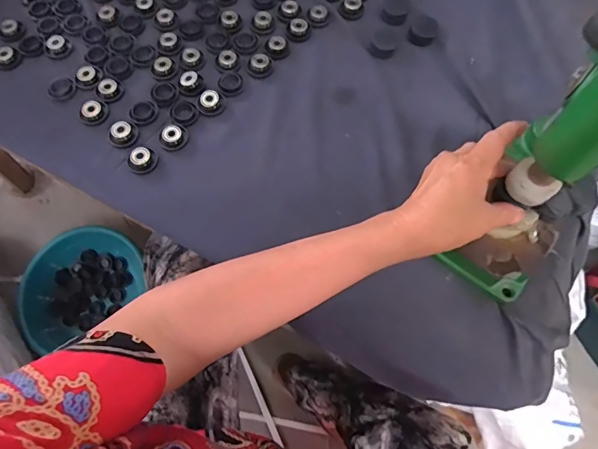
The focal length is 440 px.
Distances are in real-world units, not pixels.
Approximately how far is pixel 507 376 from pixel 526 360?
0.024m

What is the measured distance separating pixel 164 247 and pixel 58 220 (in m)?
0.616

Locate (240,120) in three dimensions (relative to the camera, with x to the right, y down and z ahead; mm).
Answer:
(-68, -119, 499)

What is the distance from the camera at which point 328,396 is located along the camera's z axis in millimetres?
643

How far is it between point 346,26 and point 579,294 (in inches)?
23.29

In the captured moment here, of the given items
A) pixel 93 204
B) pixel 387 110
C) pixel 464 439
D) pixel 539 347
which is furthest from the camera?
pixel 93 204

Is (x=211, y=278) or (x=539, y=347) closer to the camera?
(x=211, y=278)

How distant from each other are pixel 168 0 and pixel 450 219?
46.4 centimetres

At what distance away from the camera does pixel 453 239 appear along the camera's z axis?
372 millimetres

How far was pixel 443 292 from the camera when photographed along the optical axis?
1.460 feet

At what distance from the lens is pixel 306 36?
1.834ft

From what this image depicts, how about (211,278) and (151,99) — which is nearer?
(211,278)

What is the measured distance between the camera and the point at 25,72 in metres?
0.528

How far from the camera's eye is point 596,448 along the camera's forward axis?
0.846 meters

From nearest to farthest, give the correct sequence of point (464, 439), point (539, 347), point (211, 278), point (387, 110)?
point (211, 278)
point (539, 347)
point (464, 439)
point (387, 110)

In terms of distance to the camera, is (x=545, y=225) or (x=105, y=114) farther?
(x=105, y=114)

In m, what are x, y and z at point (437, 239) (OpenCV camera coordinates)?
(0.114, 0.012, 0.370)

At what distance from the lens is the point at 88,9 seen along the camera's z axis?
1.828 ft

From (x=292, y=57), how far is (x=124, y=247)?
56.1 centimetres

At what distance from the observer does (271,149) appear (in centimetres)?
49.1

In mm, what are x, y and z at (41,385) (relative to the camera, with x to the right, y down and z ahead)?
(-153, 95, 247)

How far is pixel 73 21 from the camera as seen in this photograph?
54.7 cm

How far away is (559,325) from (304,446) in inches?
21.37
